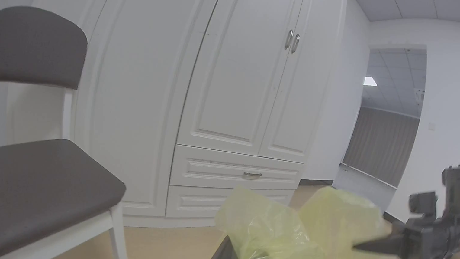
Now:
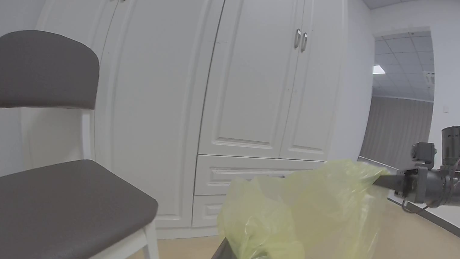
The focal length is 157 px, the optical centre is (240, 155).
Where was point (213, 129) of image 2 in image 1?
[194, 120]
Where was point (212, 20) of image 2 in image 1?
[205, 12]
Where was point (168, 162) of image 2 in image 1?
[145, 149]
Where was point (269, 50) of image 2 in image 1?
[259, 47]
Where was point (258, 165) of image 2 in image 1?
[236, 160]
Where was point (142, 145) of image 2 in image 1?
[121, 129]
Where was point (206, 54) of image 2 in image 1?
[194, 44]
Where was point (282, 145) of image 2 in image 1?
[262, 143]
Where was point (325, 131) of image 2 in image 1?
[307, 134]
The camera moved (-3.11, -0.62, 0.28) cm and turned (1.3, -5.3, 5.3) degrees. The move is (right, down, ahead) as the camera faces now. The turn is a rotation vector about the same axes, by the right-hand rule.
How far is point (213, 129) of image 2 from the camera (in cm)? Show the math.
Same point in image 1: (194, 120)
Lens distortion: small
Without the rotation = (194, 120) rotated by (-1.3, 5.3, -5.3) degrees = (207, 128)
Parallax in x = 207 − 213 = -6 px, too small to triangulate
Depth by eye ≈ 60.8 cm
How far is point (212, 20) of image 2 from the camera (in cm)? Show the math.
Same point in image 1: (205, 12)
Lens distortion: too large to triangulate
Depth by eye ≈ 47.7 cm
